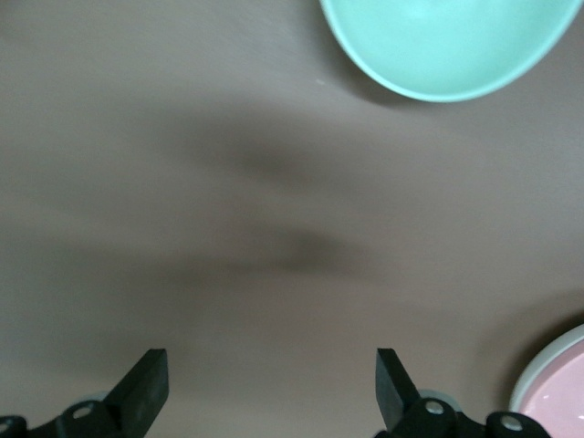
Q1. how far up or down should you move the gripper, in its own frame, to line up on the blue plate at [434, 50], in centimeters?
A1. 16.4 up

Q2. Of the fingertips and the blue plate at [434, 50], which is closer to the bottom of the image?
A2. the fingertips

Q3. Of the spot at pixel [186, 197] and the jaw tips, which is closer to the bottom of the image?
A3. the jaw tips

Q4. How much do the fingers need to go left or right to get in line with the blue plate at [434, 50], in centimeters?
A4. 9.7 to the right

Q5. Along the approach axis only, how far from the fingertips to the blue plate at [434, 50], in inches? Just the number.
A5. 2.7

